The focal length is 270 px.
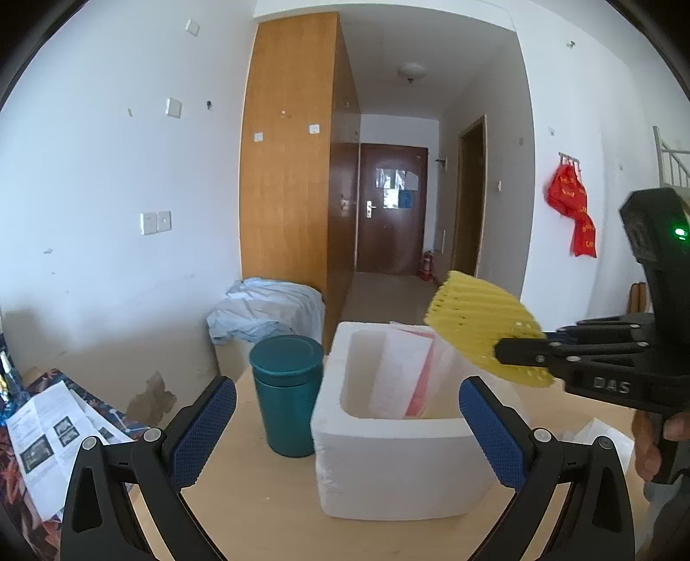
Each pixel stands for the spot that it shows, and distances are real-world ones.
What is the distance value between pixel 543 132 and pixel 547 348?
5.966ft

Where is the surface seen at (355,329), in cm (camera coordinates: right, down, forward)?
(1.1, 3.5, 31.1)

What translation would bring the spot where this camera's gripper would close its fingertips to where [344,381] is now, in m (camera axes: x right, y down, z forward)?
(-0.001, 0.038, 0.098)

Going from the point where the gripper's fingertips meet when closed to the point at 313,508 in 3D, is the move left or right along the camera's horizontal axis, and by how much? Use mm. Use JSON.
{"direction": "left", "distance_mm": 37}

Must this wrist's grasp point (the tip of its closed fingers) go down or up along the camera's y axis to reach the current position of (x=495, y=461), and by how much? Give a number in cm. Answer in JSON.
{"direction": "down", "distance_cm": 2.2}

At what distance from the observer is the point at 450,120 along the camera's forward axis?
2721mm

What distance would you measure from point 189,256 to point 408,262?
3.455 m

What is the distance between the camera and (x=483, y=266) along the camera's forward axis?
2085mm

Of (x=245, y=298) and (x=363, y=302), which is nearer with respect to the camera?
(x=245, y=298)

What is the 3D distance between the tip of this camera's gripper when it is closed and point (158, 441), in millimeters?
93

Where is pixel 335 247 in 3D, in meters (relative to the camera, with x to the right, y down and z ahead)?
(-0.081, -0.383, 1.906)

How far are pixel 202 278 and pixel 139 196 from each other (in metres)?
0.596

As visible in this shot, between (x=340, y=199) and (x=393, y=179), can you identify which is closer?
(x=340, y=199)

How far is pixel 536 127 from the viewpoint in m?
1.066

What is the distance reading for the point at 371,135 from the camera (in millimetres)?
3492

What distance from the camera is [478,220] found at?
257.9cm

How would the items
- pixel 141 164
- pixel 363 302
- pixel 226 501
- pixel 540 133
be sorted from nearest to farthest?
1. pixel 226 501
2. pixel 141 164
3. pixel 540 133
4. pixel 363 302

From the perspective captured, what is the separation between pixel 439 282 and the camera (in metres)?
3.468

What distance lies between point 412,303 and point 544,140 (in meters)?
2.245

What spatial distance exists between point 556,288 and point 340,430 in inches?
74.66

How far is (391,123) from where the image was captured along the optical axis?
3386 mm

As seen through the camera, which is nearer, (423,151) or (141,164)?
(141,164)

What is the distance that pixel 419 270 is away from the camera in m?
4.107

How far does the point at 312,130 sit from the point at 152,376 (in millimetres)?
1553

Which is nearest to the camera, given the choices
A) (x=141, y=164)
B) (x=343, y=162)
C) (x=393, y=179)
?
(x=141, y=164)

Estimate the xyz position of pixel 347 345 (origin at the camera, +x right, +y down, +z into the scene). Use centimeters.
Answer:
(0.1, 4.8, 27.8)

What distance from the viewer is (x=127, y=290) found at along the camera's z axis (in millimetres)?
737
